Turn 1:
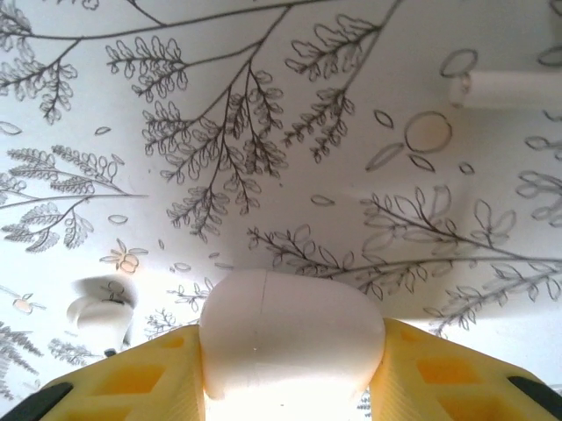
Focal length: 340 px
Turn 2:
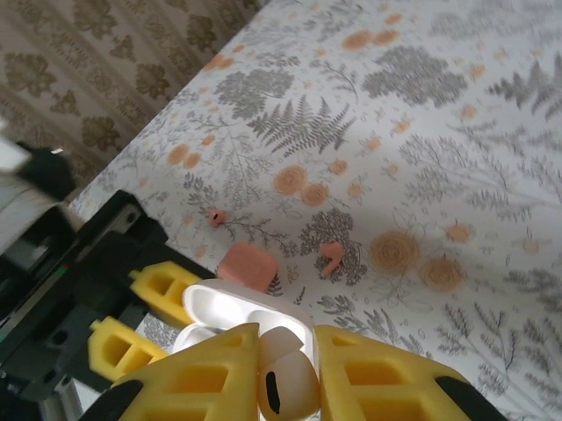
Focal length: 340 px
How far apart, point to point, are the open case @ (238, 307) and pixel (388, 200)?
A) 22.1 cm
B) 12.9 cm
A
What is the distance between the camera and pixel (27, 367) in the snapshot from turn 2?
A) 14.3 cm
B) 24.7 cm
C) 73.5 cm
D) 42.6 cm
A
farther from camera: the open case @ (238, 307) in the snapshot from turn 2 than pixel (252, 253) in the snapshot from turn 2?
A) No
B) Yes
A
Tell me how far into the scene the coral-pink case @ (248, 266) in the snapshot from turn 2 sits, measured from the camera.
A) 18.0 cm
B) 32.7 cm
B
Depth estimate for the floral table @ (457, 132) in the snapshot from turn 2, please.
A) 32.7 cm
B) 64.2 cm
A
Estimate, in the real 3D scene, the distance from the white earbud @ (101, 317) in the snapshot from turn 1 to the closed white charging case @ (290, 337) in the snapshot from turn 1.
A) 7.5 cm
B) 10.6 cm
A
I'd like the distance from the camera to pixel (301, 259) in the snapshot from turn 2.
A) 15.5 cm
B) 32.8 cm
B
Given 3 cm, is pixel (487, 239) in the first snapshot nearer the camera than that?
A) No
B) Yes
A
